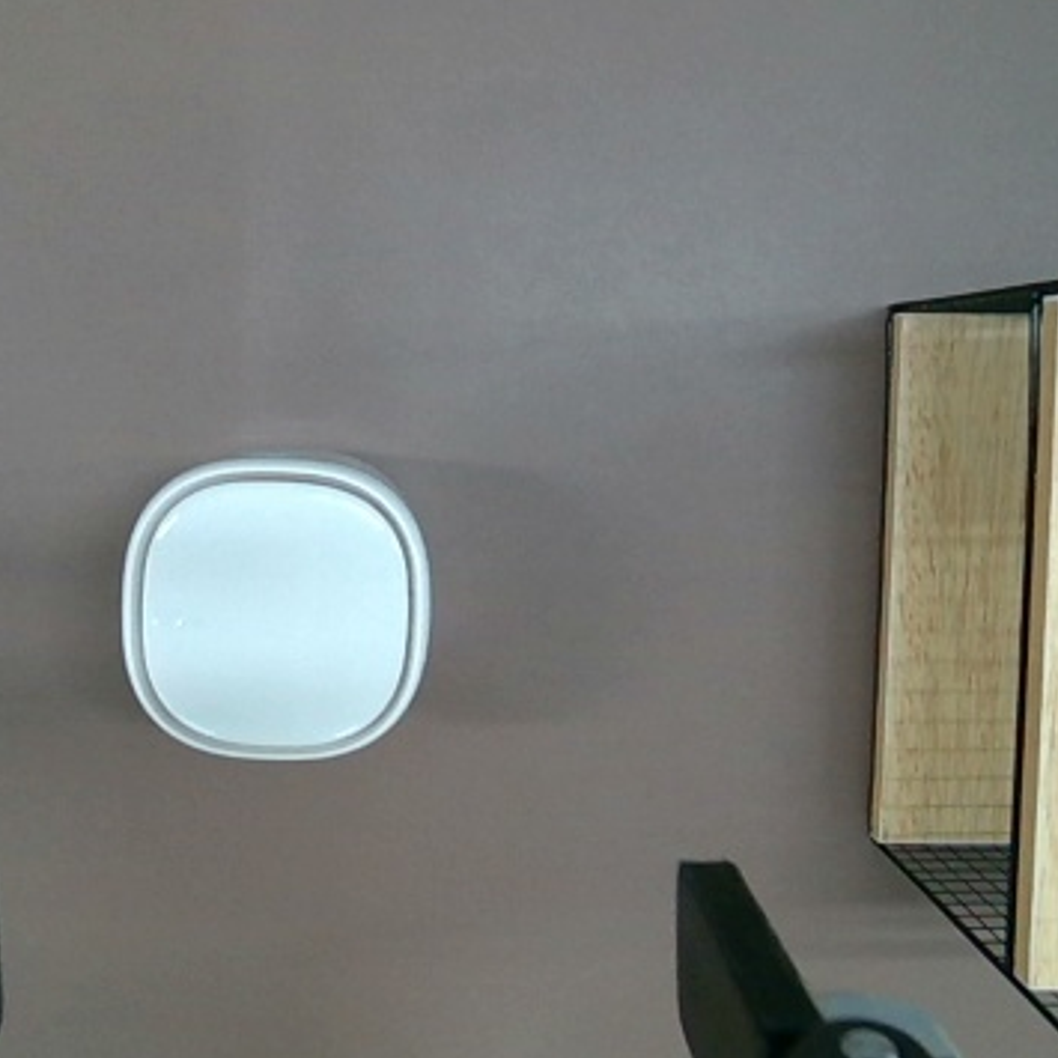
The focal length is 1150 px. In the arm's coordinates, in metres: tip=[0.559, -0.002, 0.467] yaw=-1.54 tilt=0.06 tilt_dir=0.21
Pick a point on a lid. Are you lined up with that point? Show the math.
Lid: at (272, 567)
Going straight down, the gripper lands at: (412, 531)
Error right in the image: about -0.059 m
Error up in the image: about -0.014 m
Image right, in the arm's axes = (cos(yaw), sin(yaw)) = (cos(-1.54), sin(-1.54)) = (0.031, -1.000)
Image up, in the arm's axes = (-sin(yaw), cos(yaw)) = (1.000, 0.031)
Move = error right * image right + error up * image up = -0.059 * (0.031, -1.000) + (-0.014) * (1.000, 0.031) = (-0.016, 0.059) m
New position = tip + move = (0.559, -0.002) + (-0.016, 0.059) = (0.543, 0.057) m
Length of the move = sqrt((-0.016)^2 + 0.059^2) = 0.061 m
Lined up (within 0.02 m)? 0.061 >= 0.02, so no
